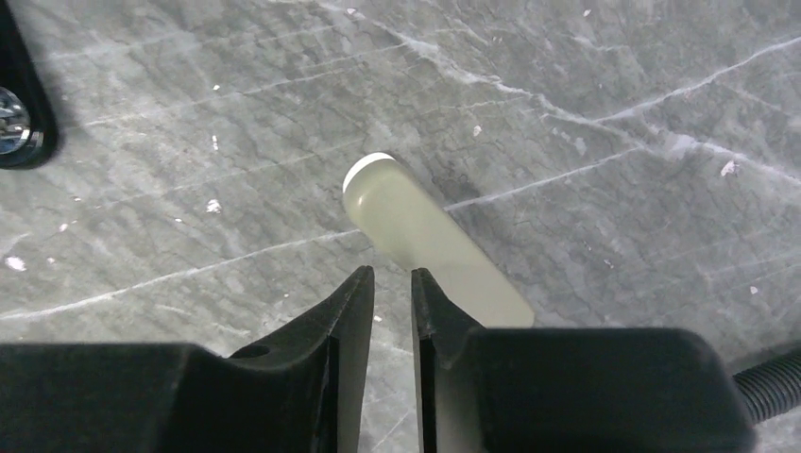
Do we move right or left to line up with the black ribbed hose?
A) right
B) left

A)

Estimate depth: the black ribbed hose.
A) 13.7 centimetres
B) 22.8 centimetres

B)

